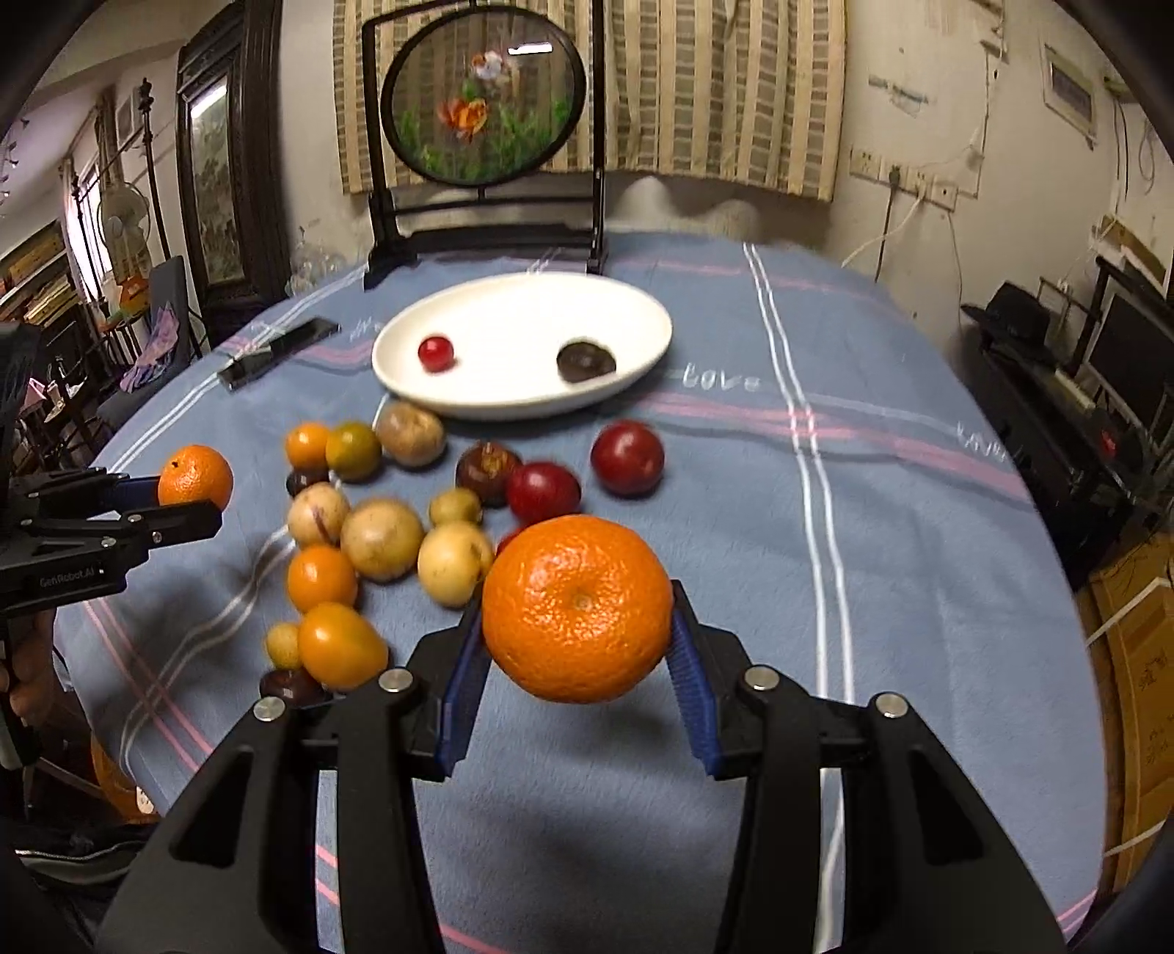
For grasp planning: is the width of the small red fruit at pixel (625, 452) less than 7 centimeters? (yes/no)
Yes.

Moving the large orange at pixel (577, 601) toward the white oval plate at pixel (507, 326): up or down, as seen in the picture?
up

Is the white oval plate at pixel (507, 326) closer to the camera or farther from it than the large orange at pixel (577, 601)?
farther

